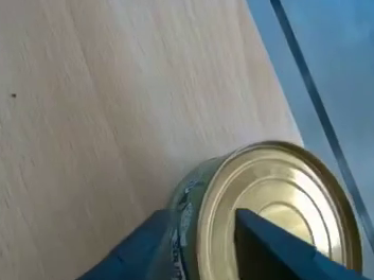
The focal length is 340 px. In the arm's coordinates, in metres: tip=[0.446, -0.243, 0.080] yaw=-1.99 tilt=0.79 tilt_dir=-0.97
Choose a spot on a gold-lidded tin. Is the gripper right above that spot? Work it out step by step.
Gold-lidded tin: pixel (292, 204)
Where the gripper would land: (191, 226)
Offset right in the image ≈ 0.047 m
Offset up in the image ≈ 0.011 m
Image right, in the arm's axes = (cos(yaw), sin(yaw)) = (cos(-1.99), sin(-1.99)) = (-0.407, -0.913)
Image up, in the arm's axes = (-sin(yaw), cos(yaw)) = (0.913, -0.407)
Move = offset right · image right + offset up · image up = 0.047 · (-0.407, -0.913) + 0.011 · (0.913, -0.407) = (-0.009, -0.047) m
Goal = tip + move = (0.446, -0.243) + (-0.009, -0.047) = (0.437, -0.290) m
Distance to move = √((-0.009)² + (-0.047)²) = 0.048 m
Lined up (within 0.02 m)? 0.048 ≥ 0.02, so no
